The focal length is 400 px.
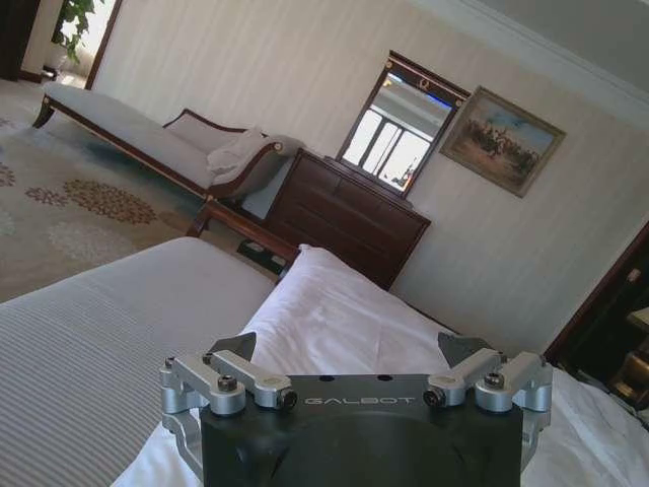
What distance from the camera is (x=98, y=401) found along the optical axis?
0.731 metres

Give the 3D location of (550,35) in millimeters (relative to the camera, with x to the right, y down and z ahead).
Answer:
(1645, -1579, 2932)

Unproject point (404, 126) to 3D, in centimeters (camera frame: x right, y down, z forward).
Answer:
(63.5, -101.2, 330.2)

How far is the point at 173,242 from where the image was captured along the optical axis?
1.483 meters

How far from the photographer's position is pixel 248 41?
11.011 ft

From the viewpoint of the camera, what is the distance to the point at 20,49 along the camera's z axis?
143.01 inches

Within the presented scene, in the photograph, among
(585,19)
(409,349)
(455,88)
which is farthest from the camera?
(455,88)

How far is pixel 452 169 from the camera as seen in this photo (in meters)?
3.346

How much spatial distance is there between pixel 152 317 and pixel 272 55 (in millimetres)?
2946

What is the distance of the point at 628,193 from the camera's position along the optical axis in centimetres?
319.6

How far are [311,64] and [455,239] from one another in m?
1.922

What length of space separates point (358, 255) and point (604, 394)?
1.809 m

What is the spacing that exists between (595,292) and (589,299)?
75mm

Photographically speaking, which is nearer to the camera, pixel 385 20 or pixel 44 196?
pixel 44 196

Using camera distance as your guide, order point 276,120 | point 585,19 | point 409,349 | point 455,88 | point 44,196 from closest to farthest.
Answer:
point 409,349 → point 44,196 → point 585,19 → point 455,88 → point 276,120

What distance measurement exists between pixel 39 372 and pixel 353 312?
815 millimetres

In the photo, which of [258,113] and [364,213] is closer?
[364,213]

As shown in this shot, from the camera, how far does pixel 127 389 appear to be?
0.790 m

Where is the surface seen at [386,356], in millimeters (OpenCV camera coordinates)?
(163, 295, 1093)

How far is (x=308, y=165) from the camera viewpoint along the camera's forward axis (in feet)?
9.961

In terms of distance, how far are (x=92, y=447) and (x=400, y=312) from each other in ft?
3.494

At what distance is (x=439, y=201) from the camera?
11.185 ft

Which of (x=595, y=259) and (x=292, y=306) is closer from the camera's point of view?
(x=292, y=306)
